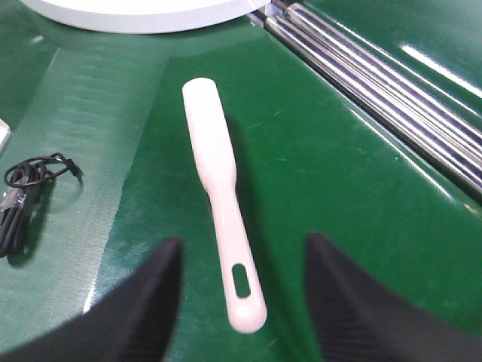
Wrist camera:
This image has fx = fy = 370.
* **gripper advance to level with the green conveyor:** 9 inches
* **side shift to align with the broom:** 1 inch left
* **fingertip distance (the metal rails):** 17 inches
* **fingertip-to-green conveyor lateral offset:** 3 inches right
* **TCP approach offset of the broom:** 9 inches
